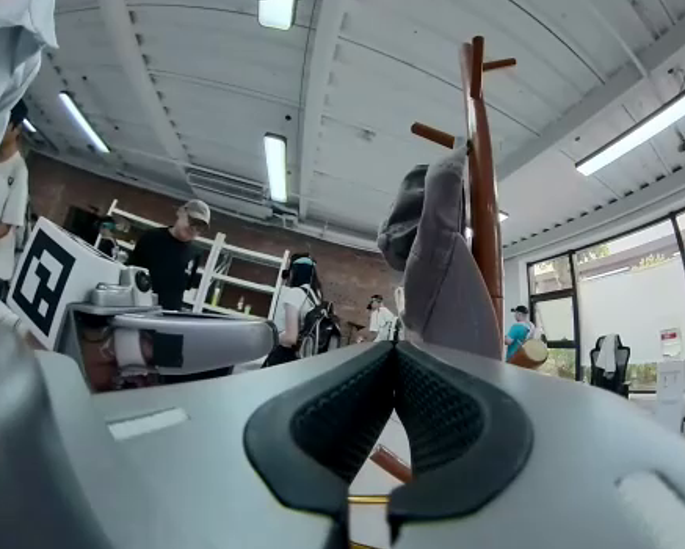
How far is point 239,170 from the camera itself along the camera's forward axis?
10.362 feet

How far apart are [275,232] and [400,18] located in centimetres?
352.8

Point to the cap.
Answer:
(402, 217)

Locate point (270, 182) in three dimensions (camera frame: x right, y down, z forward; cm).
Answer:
(-86.2, -102.3, 261.4)

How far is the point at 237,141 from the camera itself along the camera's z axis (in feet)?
8.339

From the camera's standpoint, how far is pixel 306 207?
3.694m

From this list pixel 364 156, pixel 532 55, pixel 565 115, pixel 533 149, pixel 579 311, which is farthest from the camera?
pixel 579 311

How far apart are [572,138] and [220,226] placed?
4729 mm

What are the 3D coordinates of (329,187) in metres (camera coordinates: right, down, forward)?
(-0.198, -1.173, 3.113)

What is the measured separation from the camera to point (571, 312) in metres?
2.717

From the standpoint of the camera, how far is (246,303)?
346.0cm

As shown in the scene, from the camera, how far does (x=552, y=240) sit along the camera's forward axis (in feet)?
9.245

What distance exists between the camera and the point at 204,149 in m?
2.827

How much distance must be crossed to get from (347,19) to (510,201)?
273.7 centimetres

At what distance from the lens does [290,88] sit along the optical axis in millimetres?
1675

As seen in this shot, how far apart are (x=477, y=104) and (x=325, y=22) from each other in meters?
1.425

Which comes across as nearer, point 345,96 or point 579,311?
point 345,96

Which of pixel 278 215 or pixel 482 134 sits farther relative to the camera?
pixel 278 215
